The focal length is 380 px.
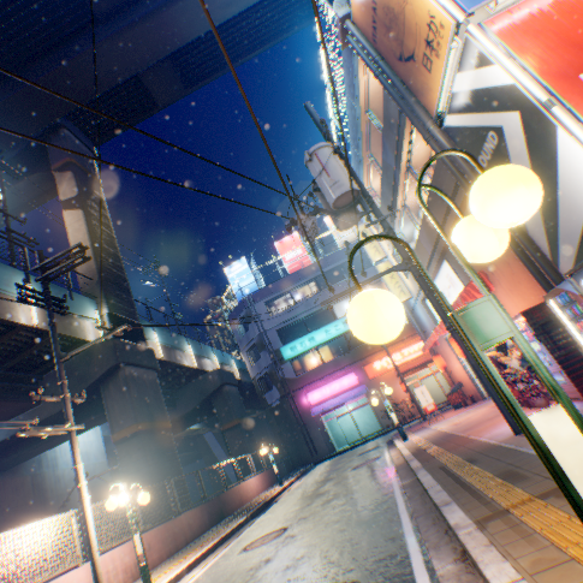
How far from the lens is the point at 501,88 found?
6981mm

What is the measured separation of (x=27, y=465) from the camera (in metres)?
21.4

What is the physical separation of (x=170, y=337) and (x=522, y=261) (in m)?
22.5

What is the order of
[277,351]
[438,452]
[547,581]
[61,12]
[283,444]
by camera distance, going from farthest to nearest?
[277,351] → [283,444] → [61,12] → [438,452] → [547,581]

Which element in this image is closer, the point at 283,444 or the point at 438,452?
the point at 438,452

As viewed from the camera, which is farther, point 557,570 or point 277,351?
point 277,351

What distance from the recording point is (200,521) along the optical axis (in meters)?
15.2

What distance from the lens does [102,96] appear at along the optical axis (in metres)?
24.4

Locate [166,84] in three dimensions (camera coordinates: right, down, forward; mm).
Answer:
(-8655, -14215, 25381)

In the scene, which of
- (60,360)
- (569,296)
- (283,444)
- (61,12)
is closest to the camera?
(569,296)

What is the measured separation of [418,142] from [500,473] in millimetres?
10476

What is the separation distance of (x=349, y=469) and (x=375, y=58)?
51.3 ft

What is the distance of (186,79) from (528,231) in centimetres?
2565

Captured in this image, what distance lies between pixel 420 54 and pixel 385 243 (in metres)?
13.4

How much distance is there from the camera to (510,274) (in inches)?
413

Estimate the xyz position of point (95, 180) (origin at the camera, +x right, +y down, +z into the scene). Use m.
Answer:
(-13.21, -7.43, 24.65)

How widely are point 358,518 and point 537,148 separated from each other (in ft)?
25.0

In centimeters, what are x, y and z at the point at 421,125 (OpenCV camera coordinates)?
(340, -441, 1036)

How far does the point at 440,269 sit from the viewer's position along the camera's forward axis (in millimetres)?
16113

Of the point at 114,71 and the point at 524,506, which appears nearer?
the point at 524,506

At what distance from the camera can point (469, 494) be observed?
5.54 metres

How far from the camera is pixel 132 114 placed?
26542mm

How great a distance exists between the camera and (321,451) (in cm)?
3236
